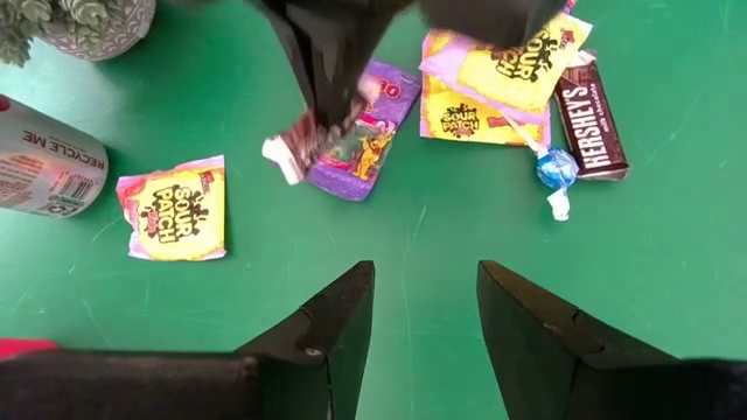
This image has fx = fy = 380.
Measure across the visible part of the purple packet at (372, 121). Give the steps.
Physical span ≈ 9.6 cm
Endpoints: (333, 194), (400, 71)
Span in pixels = sqrt((400 - 333)^2 + (194 - 71)^2) = 140 px
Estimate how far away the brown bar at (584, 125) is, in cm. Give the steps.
Physical span ≈ 2.8 cm
Endpoints: (565, 132), (612, 117)
Span in pixels = sqrt((612 - 565)^2 + (132 - 117)^2) = 49 px
Depth = focal length * physical span / span in pixels = 380 * 2.8 / 49 = 21.7 cm
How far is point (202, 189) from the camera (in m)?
0.254
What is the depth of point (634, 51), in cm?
23.4
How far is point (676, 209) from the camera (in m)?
0.210
